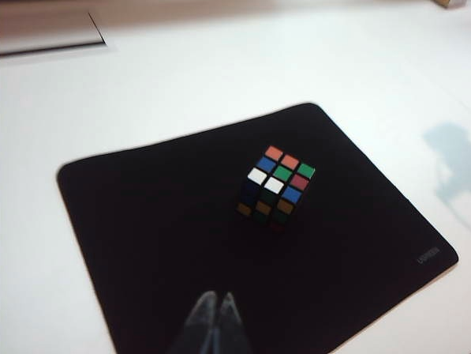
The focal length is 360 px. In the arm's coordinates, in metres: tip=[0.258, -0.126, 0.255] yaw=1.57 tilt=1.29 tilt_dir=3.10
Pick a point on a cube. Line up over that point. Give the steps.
Cube: at (275, 184)
Where the gripper would land: below the picture
Offset right in the picture ≈ 0.054 m
Offset up in the picture ≈ 0.197 m
Picture right, in the arm's axes = (cos(yaw), sin(yaw)) = (cos(1.57), sin(1.57)) = (0.001, 1.000)
Picture up, in the arm's axes = (-sin(yaw), cos(yaw)) = (-1.000, 0.001)
Move = offset right × picture right + offset up × picture up = 0.054 × (0.001, 1.000) + 0.197 × (-1.000, 0.001) = (-0.197, 0.054) m
Target = tip + move = (0.258, -0.126) + (-0.197, 0.054) = (0.061, -0.072) m
Distance to move = √((-0.197)² + 0.054²) = 0.204 m
Lined up before moving (within 0.02 m)? 0.204 ≥ 0.02, so no
